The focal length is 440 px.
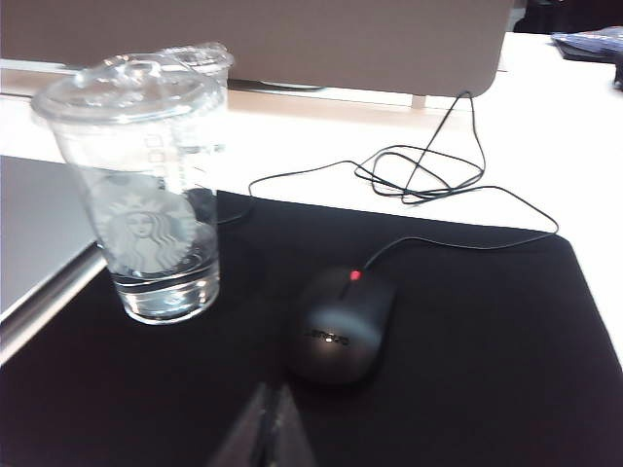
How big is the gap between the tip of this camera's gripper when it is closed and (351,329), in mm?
160

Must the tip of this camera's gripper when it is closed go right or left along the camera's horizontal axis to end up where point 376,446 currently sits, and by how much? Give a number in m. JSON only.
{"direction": "right", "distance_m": 0.039}

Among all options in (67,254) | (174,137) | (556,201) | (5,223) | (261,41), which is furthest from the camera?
(261,41)

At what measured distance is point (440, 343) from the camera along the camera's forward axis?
11.12 inches

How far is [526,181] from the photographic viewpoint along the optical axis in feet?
1.580

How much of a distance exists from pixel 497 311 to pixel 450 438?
10.9 cm

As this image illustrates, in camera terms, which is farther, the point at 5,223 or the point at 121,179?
the point at 5,223

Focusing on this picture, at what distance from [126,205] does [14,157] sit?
32.1 cm

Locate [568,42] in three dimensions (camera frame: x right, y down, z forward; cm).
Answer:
(59.2, -44.7, 104.4)

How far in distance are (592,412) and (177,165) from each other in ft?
0.862

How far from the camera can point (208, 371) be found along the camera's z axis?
0.262 m

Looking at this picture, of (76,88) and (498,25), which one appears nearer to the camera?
(76,88)

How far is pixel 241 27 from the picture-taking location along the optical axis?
0.683m

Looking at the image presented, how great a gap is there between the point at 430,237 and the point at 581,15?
2910 millimetres

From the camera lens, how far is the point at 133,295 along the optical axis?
0.279 meters

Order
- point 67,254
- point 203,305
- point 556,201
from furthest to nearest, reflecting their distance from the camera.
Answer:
point 556,201 → point 67,254 → point 203,305

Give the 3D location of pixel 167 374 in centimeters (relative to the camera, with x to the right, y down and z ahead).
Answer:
(-8.7, 8.3, 26.0)

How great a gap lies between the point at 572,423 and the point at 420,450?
8.7 cm

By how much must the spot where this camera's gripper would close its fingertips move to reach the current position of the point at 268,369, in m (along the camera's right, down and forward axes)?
(-0.020, 0.045, 0.168)

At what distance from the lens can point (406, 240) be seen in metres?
0.377

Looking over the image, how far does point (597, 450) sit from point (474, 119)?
50.7cm

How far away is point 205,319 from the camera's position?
0.297 m

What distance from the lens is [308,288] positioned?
293 mm

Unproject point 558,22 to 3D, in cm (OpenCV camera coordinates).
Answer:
(147.0, -127.6, 270.4)

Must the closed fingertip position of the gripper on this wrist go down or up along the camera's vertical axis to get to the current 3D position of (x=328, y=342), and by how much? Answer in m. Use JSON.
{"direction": "down", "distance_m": 0.025}

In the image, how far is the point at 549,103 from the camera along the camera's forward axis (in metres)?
0.710

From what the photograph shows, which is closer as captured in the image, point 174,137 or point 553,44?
point 174,137
